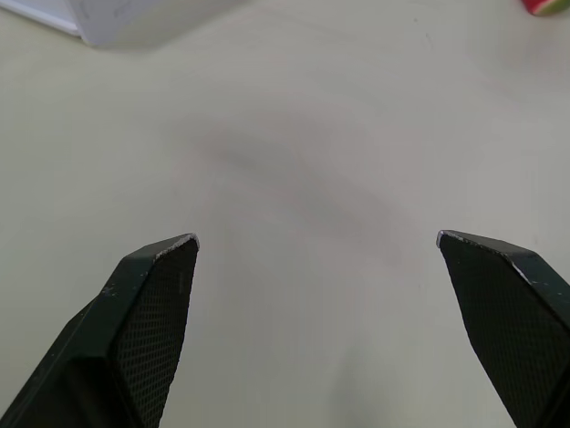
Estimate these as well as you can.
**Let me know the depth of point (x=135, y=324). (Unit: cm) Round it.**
6 cm

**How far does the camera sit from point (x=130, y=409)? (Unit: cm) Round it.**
6 cm

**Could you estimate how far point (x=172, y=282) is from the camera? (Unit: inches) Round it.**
3 in

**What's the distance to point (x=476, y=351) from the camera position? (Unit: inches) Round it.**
3 in

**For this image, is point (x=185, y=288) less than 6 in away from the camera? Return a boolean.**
true

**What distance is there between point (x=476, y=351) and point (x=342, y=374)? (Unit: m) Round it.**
0.04 m

